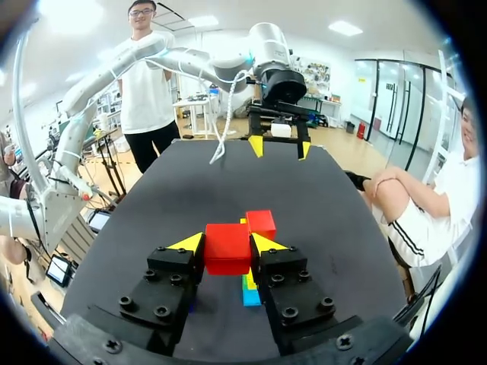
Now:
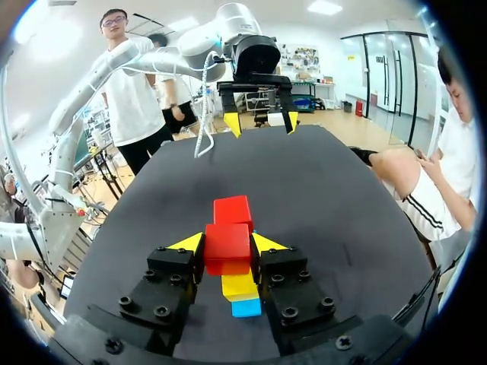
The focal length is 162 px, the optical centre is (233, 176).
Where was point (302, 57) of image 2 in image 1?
[314, 72]
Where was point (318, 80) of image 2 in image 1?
[325, 98]
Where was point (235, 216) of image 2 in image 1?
[264, 226]
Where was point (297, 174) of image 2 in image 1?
[299, 192]
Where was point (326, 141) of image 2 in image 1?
[327, 164]
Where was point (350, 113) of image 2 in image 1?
[351, 134]
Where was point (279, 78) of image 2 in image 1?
[300, 110]
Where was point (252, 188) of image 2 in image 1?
[260, 199]
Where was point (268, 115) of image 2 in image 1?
[272, 124]
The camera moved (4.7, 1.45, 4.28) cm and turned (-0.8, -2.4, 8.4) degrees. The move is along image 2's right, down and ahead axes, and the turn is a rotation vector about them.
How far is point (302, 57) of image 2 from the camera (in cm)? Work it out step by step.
In image 1: (314, 72)
Lens distortion: too large to triangulate
Depth ≈ 311.9 cm
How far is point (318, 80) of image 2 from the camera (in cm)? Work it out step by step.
In image 1: (325, 98)
Lens distortion: too large to triangulate
Depth ≈ 341.7 cm
